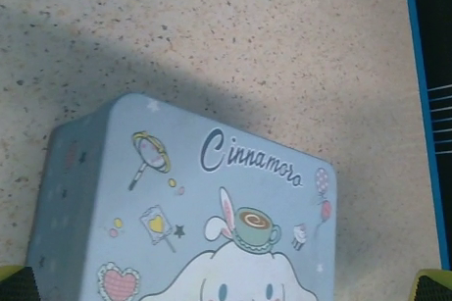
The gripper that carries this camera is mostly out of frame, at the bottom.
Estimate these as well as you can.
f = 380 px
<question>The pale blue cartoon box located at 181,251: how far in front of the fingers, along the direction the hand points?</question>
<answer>6.2 centimetres</answer>
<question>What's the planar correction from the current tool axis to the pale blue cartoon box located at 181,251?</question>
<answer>left 1.7 centimetres, down 4.5 centimetres</answer>
